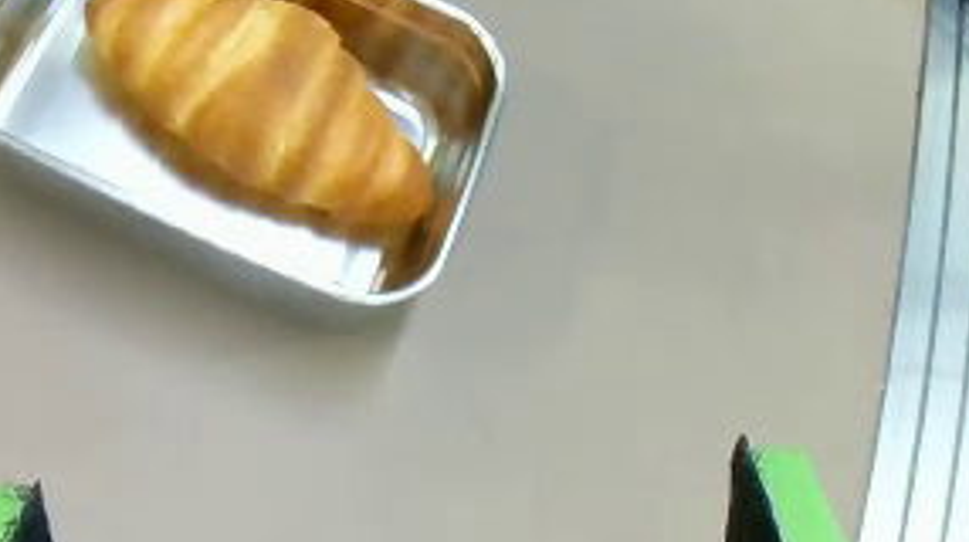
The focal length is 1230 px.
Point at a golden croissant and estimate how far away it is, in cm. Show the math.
Pixel: (242, 76)
Edge pixels: (92, 42), (414, 149)
Size in the image = √((414 - 92)² + (149 - 42)²) = 339 px
Physical size ≈ 12.7 cm
Distance from the camera = focal length · physical size / size in the image = 1230 · 12.7 / 339 = 46.1 cm
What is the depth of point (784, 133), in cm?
54.6
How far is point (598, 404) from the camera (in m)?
0.46
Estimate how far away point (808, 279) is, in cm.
51.2
